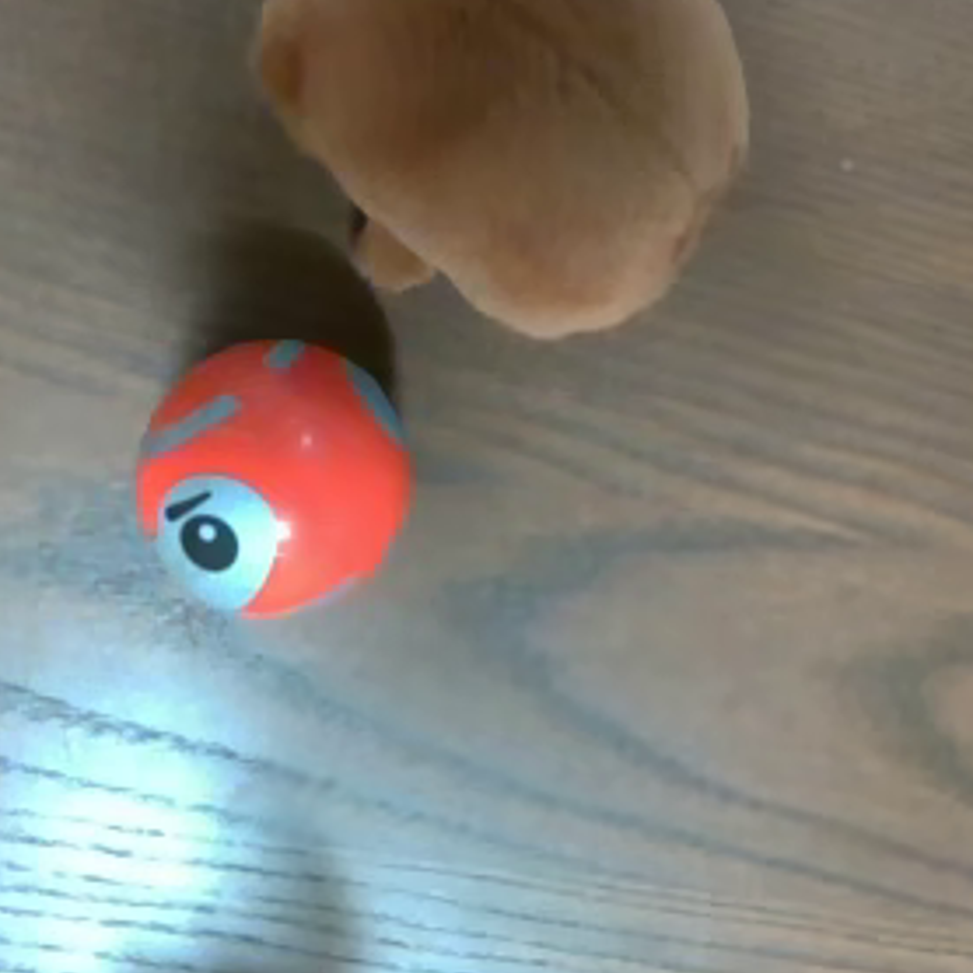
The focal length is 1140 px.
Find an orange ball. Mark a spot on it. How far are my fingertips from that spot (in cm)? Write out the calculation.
Where the fingertips would meet: pixel (483, 757), depth ~ 9.5 cm
Orange ball: pixel (278, 481), depth ~ 22.1 cm
Forward = object depth - fingertip depth = 22.1 - 9.5 = 12.6 cm
Right of the fingertips ~ -4.1 cm
Down from the fingertips ~ -0.9 cm
Total distance = sqrt(forward**2 + right**2 + down**2) = sqrt(12.6**2 + (-4.1)**2 + (-0.9)**2) = 13.3 cm
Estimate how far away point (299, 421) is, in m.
0.226
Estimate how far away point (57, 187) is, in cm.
27.2
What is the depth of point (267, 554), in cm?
22.3
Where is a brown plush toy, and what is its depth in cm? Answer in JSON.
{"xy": [509, 92], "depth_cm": 21.3}
